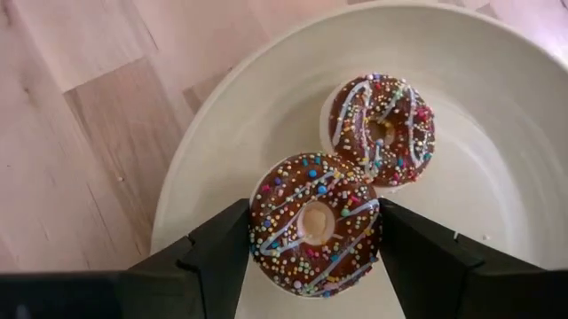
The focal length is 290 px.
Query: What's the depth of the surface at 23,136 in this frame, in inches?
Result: 4.3 in
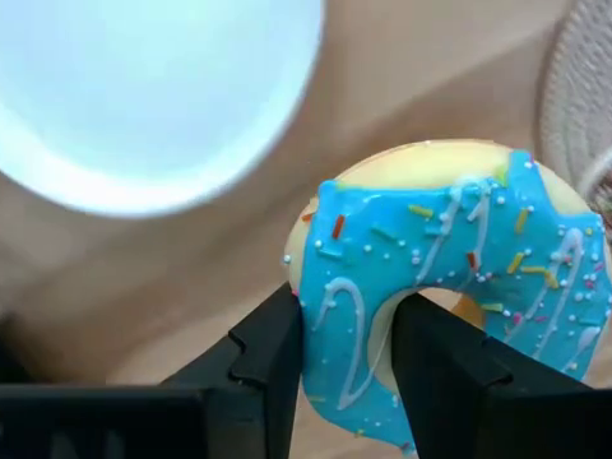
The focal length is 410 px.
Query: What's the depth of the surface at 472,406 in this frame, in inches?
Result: 2.4 in
